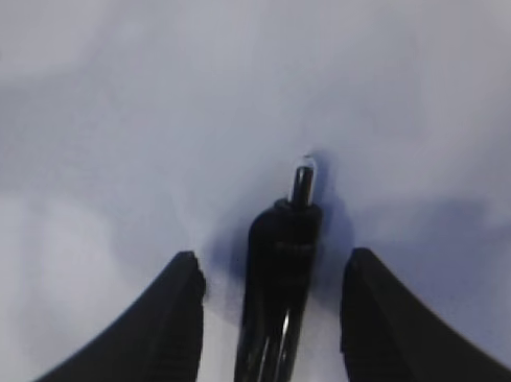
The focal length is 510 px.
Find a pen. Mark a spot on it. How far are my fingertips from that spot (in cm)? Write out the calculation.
Where the fingertips would meet: at (268, 264), depth ≈ 12.1 cm
Pen: at (281, 317), depth ≈ 11.6 cm
Forward = object depth − fingertip depth = 11.6 − 12.1 = -0.5 cm
Right of the fingertips ≈ 0.3 cm
Down from the fingertips ≈ 1.1 cm
Distance = √(forward² + right² + down²) = √((-0.5)² + 0.3² + 1.1²) = 1.2 cm
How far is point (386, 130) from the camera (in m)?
0.115
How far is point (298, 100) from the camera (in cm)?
11.7
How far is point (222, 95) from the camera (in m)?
0.119
